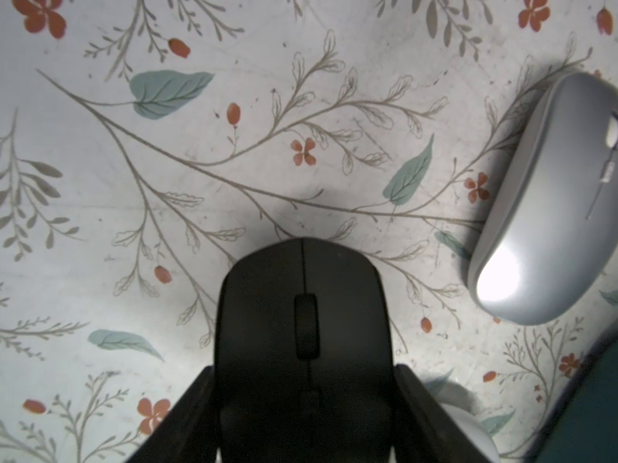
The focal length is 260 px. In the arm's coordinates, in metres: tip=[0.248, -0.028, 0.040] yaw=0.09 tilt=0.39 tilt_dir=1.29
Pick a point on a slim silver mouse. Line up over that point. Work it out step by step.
Slim silver mouse: pixel (559, 191)
Spot straight below the gripper: (292, 335)
Gap right in the picture ≈ 0.111 m
Gap up in the picture ≈ 0.064 m
Picture right, in the arm's axes = (cos(yaw), sin(yaw)) = (cos(0.09), sin(0.09)) = (0.996, 0.090)
Picture up, in the arm's axes = (-sin(yaw), cos(yaw)) = (-0.090, 0.996)
Move = gap right × picture right + gap up × picture up = 0.111 × (0.996, 0.090) + 0.064 × (-0.090, 0.996) = (0.105, 0.074) m
Target = tip + move = (0.248, -0.028) + (0.105, 0.074) = (0.353, 0.046) m
Distance to move = √(0.105² + 0.074²) = 0.128 m
Already lined up (within 0.02 m)? 0.128 ≥ 0.02, so no
